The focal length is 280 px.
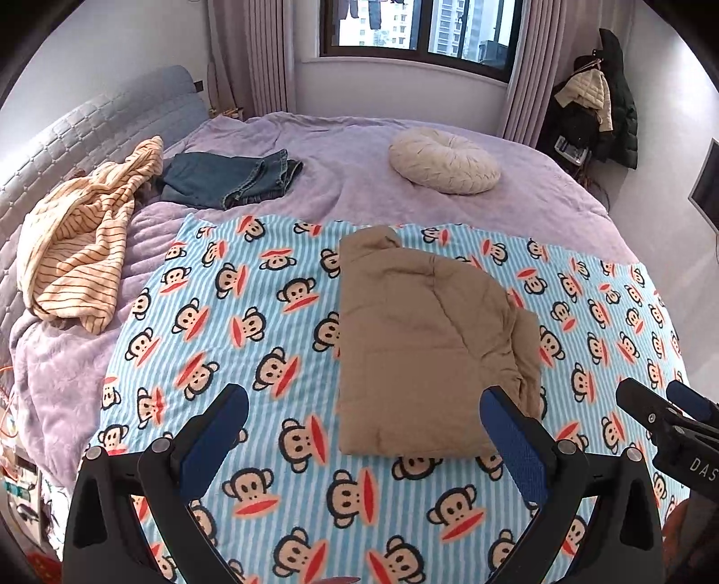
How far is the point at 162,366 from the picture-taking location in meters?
0.376

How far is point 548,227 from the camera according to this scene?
673 mm

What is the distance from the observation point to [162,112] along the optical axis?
30.29 inches

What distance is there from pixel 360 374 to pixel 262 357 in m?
0.182

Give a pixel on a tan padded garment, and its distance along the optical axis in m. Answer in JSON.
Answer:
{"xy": [427, 341], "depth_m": 0.336}

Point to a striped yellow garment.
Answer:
(86, 250)

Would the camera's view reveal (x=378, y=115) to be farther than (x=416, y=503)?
Yes

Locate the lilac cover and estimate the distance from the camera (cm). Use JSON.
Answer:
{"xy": [360, 157], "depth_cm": 88.2}

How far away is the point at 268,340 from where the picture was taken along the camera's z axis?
44.0cm

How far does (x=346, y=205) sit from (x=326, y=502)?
2.101ft

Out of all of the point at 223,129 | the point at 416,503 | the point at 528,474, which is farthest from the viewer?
the point at 223,129

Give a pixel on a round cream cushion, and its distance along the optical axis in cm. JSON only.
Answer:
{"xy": [442, 160], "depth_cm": 67.3}

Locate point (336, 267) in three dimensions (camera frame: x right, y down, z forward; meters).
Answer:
(-0.049, -0.075, 0.534)

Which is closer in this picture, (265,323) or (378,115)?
(265,323)

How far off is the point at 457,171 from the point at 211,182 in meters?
0.729

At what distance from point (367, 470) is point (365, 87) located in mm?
1958

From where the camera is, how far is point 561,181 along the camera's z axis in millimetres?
890

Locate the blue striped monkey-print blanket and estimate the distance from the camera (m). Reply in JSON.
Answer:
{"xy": [252, 333], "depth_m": 0.452}

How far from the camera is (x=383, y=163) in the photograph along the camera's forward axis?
84.9 centimetres

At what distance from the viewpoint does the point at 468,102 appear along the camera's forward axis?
1.373 metres

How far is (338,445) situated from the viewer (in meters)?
0.345

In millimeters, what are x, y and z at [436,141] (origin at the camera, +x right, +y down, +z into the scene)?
(243, -537, 766)
